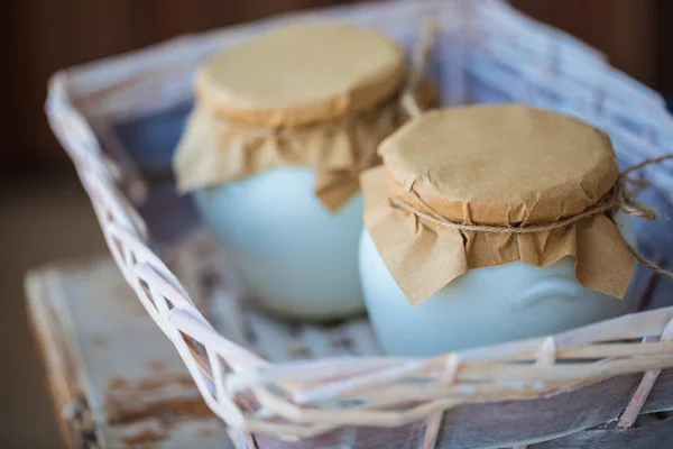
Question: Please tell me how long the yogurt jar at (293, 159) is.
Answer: Approx. 10.8 cm.

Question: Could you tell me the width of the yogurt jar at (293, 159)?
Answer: Approx. 7.4 cm.

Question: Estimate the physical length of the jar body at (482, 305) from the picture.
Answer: Approx. 8.0 cm.

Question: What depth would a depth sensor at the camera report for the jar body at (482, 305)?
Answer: Approx. 40.0 cm.

